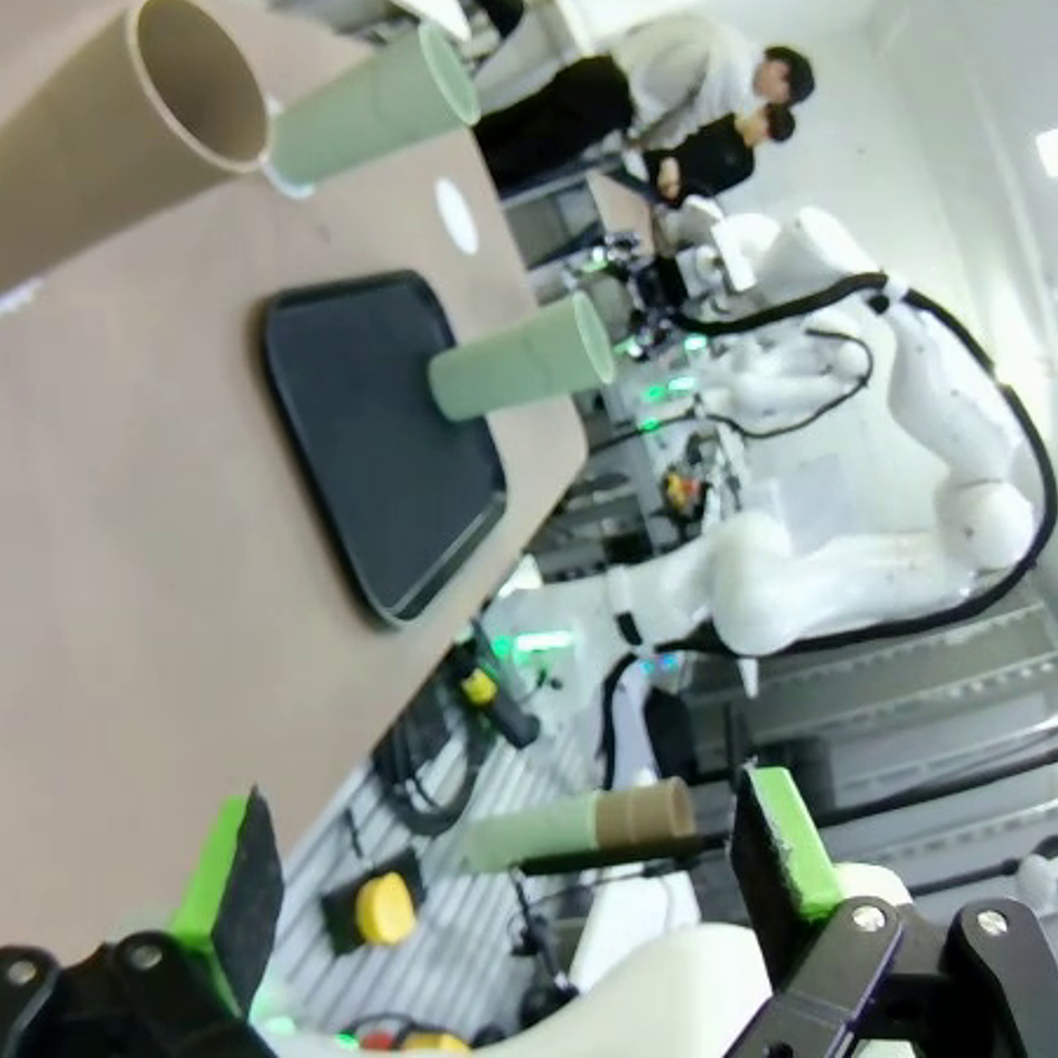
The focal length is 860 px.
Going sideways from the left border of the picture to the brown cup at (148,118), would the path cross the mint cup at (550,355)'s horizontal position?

No

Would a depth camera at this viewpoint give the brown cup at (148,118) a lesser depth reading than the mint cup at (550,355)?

Yes

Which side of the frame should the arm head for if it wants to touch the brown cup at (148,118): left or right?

Left

